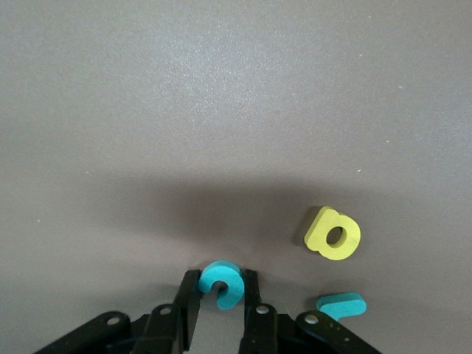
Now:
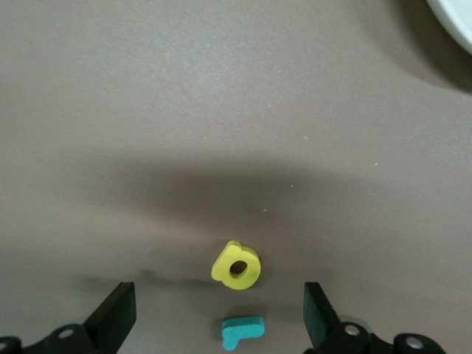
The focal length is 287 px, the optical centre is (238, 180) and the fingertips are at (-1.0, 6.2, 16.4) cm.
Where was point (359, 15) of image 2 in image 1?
out of view
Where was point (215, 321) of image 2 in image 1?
[308, 300]
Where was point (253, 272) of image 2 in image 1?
[352, 239]
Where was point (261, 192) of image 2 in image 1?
[354, 155]
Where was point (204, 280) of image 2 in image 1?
[296, 254]
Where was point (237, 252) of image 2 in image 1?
[334, 217]
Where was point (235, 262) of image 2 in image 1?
[332, 229]
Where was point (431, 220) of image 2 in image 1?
out of view
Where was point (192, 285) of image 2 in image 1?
[282, 261]
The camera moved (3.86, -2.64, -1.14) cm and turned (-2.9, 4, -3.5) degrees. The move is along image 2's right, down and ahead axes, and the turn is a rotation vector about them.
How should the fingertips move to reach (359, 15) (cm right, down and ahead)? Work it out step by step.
Match in image 1: out of view, so can't triangulate
Depth by eye ≈ 14.7 cm
Right of the camera ≈ 6.3 cm
Down from the camera ≈ -8.6 cm
Offset = (right, down, depth) - fingertips = (6.3, -8.6, 14.7) - (-1.0, 6.2, 16.4) = (7.3, -14.8, -1.7) cm
Between the fingers? no
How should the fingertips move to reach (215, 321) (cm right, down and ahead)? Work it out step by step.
Match in image 1: (308, 300)
Lens distortion: small
Corrected for the turn = (308, 300) rotated by (2.9, -4, 3.5) degrees = (279, 285)
Parallax in x = 279 - 215 = 64 px
Pixels from centre = 279 - 238 = 41 px
Depth = (focal length × move right - pixels from centre × move ahead) / parallax = (287 × 3.86 - 41 × (-1.14)) / 64 = (1107.82 - (-46.74)) / 64 = 1154.56 / 64 = 18.0 cm
Right of the camera = (x - centre x) × depth / focal length = (215 - 238) × 18.0 / 287 = -1.4 cm
Down from the camera = (y - centre y) × depth / focal length = (321 - 180) × 18.0 / 287 = 8.8 cm
Offset = (right, down, depth) - fingertips = (-1.4, 8.8, 18.0) - (-1.0, 6.2, 16.4) = (-0.4, 2.6, 1.6) cm
Between the fingers? no
